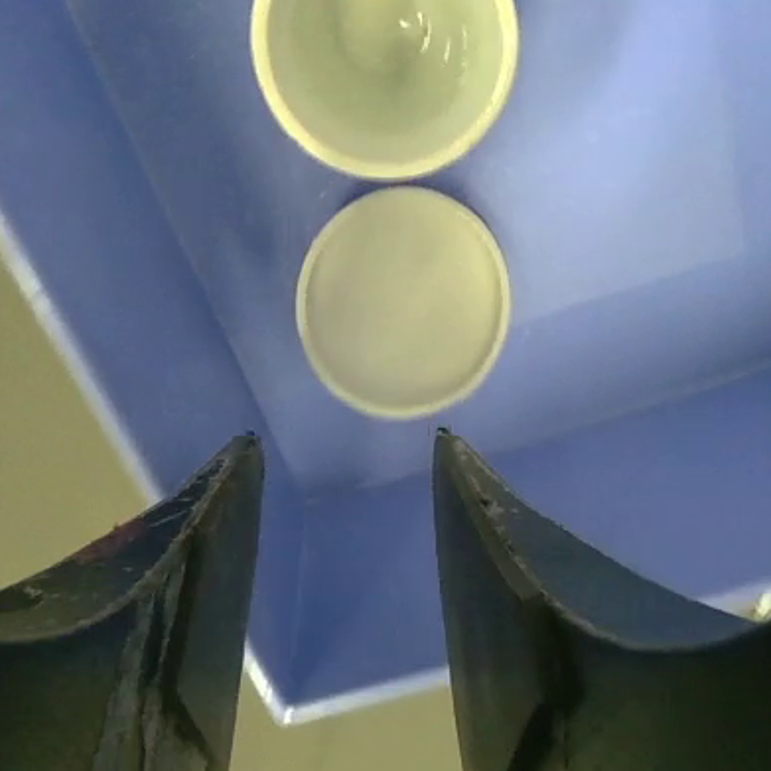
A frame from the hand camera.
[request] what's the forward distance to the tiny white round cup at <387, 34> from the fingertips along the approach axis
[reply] 7.0 centimeters.
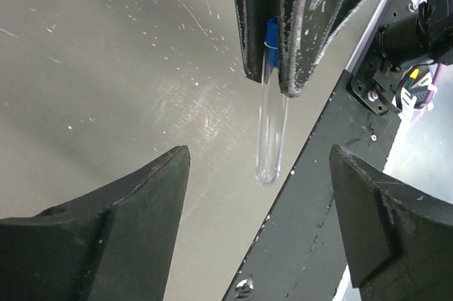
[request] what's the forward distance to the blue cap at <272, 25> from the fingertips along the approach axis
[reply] 2.3 centimeters.
